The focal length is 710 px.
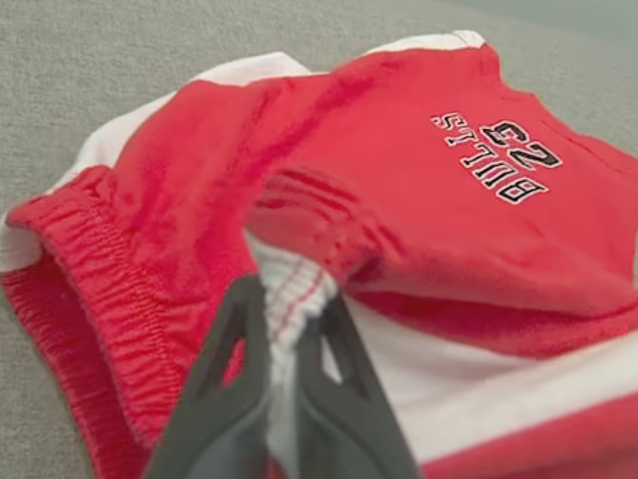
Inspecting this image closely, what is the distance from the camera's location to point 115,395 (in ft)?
0.603

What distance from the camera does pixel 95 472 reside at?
0.177 meters

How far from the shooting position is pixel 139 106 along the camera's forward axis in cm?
27.0

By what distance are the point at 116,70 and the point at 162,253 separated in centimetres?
12.1

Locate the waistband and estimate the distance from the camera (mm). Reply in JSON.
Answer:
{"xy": [82, 255], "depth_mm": 182}

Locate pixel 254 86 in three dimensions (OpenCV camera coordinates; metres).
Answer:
(-0.024, -0.057, 0.264)

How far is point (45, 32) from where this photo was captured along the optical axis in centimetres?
27.8

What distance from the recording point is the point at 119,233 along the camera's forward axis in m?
0.191

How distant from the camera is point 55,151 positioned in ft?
0.784

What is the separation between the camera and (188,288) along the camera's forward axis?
7.20 inches

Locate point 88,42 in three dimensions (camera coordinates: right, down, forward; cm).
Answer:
(-9.5, -8.2, 28.4)

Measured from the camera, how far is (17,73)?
25.6 cm
